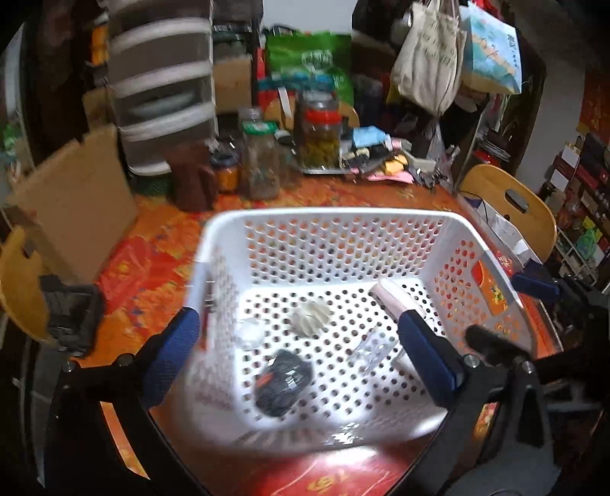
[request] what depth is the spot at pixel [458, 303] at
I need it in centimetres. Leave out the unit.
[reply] 24.3
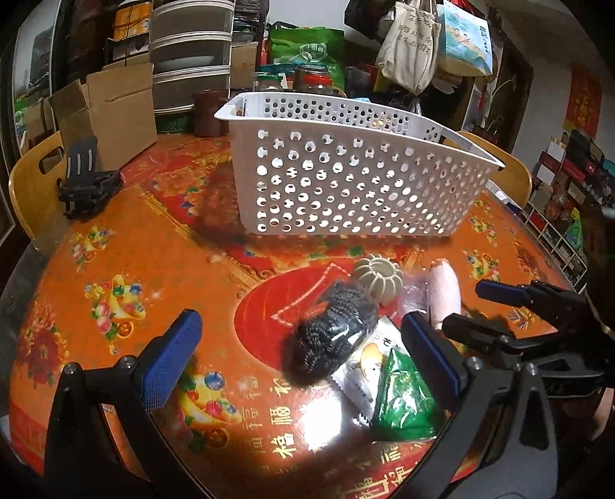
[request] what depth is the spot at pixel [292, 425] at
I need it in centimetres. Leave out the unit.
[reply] 11.4
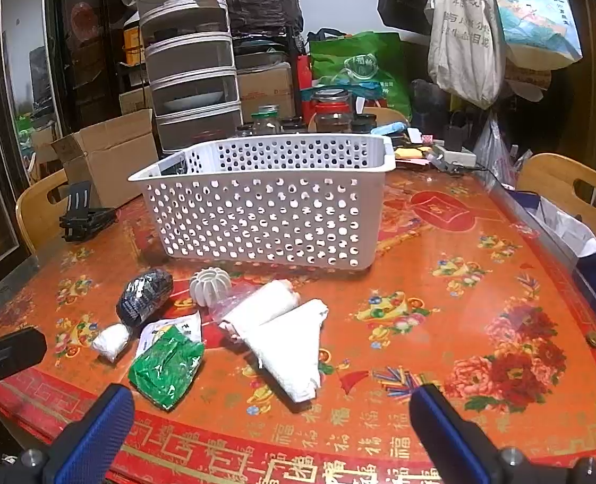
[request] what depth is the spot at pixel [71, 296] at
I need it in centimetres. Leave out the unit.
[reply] 36.0
